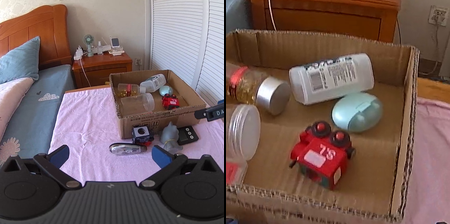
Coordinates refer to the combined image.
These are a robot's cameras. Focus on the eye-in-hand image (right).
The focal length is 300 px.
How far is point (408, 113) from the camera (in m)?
0.270
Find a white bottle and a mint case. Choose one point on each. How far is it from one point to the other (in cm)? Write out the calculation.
White bottle: at (332, 78), depth ≈ 31.1 cm
Mint case: at (357, 112), depth ≈ 31.0 cm
Gap in the image plane ≈ 4.5 cm
Depth gap = 31.1 - 31.0 = 0.1 cm
Total distance = √(gap in the image plane² + depth gap²) = √(4.5² + 0.1²) = 4.5 cm
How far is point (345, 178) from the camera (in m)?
0.279
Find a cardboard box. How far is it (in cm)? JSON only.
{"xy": [330, 211], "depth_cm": 18.9}
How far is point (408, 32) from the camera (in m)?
1.230
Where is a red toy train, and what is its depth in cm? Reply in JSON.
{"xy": [324, 155], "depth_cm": 26.1}
